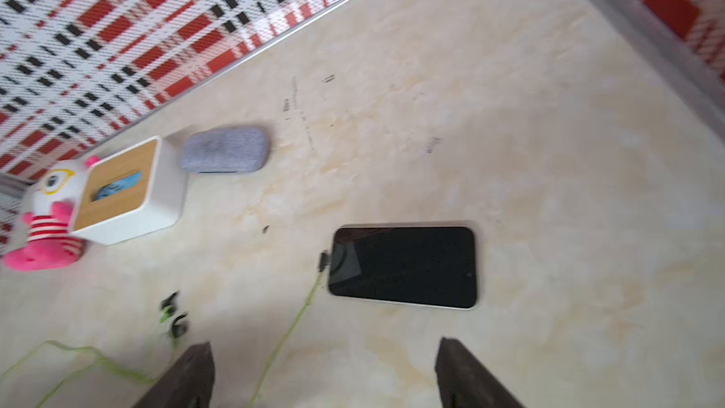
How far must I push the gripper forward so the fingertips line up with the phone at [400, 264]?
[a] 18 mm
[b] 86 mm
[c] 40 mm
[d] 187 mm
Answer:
d
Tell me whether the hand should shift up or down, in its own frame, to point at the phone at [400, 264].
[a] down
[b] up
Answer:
a
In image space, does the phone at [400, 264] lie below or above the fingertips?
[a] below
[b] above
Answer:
b
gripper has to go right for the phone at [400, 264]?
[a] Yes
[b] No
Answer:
a
